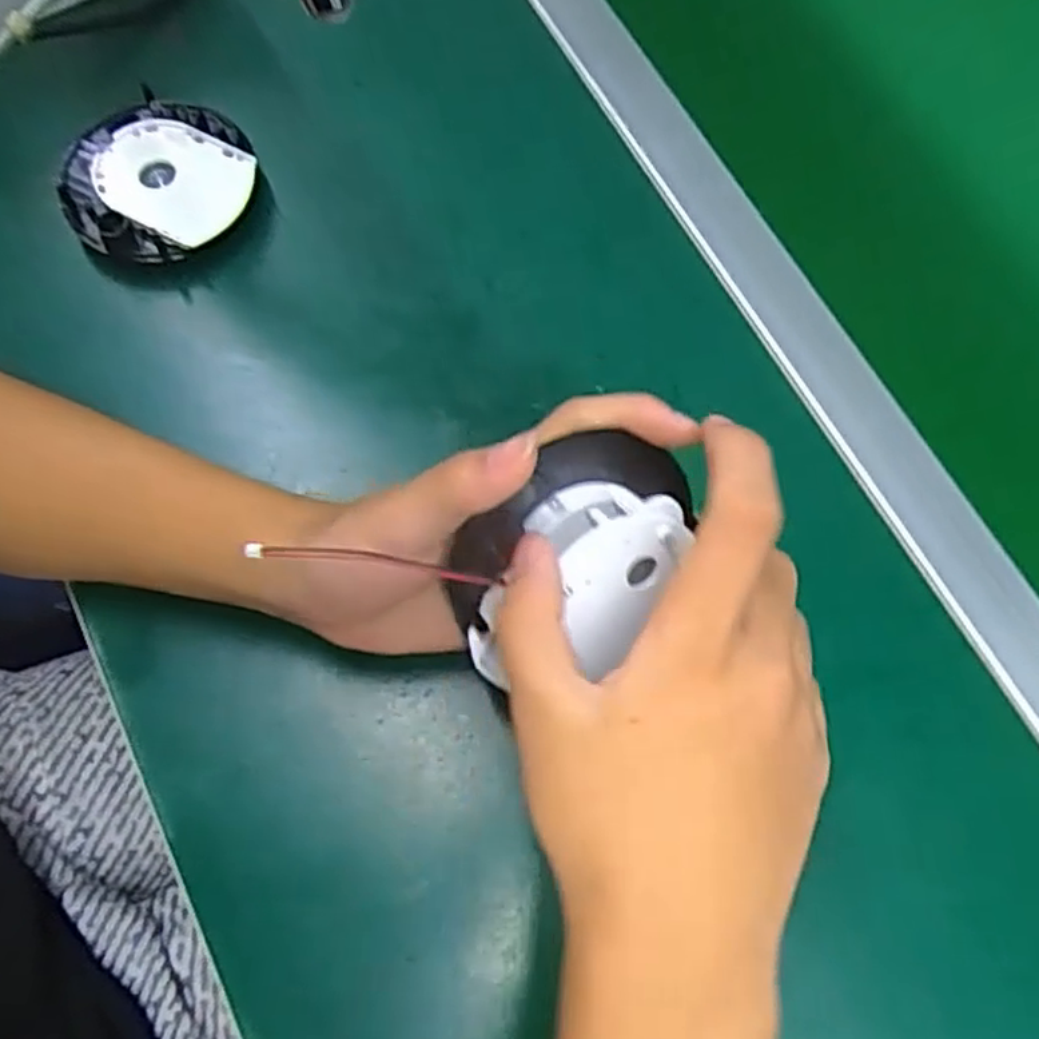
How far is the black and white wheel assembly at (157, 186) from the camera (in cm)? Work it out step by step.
Edges: (59, 175), (258, 175)
Real size ≈ 10.2 cm
Size in pixels = 258 − 59 = 199 px
Focal length ≈ 890 px
Distance from the camera = focal length × real size ÷ size in pixels = 890 × 10.2 ÷ 199 = 45.6 cm
